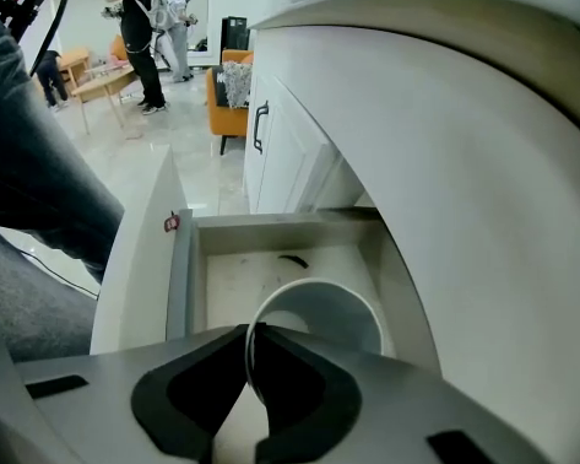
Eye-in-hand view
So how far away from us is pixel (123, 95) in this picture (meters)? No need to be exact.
1.55 meters
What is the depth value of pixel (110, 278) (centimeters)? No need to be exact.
6 centimeters
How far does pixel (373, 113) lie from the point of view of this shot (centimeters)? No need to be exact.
10 centimeters
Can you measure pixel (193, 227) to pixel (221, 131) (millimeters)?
1130 millimeters
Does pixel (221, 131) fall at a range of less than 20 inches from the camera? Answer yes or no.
no
